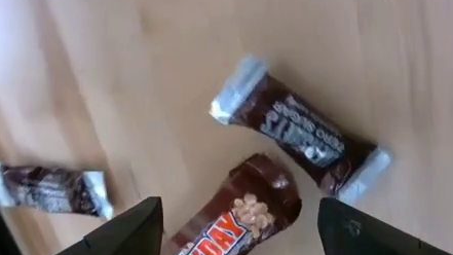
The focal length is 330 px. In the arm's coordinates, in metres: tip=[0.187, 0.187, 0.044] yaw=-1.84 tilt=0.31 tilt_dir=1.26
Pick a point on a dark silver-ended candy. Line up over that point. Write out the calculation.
Dark silver-ended candy: pixel (301, 129)
Where the gripper would land: (268, 167)
Gap right in the picture ≈ 0.013 m
Gap up in the picture ≈ 0.019 m
Picture right, in the arm's axes = (cos(yaw), sin(yaw)) = (cos(-1.84), sin(-1.84)) = (-0.266, -0.964)
Picture up, in the arm's axes = (-sin(yaw), cos(yaw)) = (0.964, -0.266)
Move = gap right × picture right + gap up × picture up = 0.013 × (-0.266, -0.964) + 0.019 × (0.964, -0.266) = (0.015, -0.018) m
Goal = tip + move = (0.187, 0.187) + (0.015, -0.018) = (0.202, 0.169) m
Length of the move = √(0.015² + (-0.018)²) = 0.023 m
Lined up before moving (within 0.02 m)? 0.023 ≥ 0.02, so no
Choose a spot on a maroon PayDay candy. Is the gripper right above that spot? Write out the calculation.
Maroon PayDay candy: pixel (228, 229)
Where the gripper would land: (268, 167)
Gap right in the picture ≈ -0.015 m
Gap up in the picture ≈ -0.028 m
Picture right, in the arm's axes = (cos(yaw), sin(yaw)) = (cos(-1.84), sin(-1.84)) = (-0.266, -0.964)
Picture up, in the arm's axes = (-sin(yaw), cos(yaw)) = (0.964, -0.266)
Move = gap right × picture right + gap up × picture up = -0.015 × (-0.266, -0.964) + (-0.028) × (0.964, -0.266) = (-0.023, 0.022) m
Goal = tip + move = (0.187, 0.187) + (-0.023, 0.022) = (0.164, 0.209) m
Length of the move = √((-0.023)² + 0.022²) = 0.032 m
Lined up (within 0.02 m)? 0.032 ≥ 0.02, so no
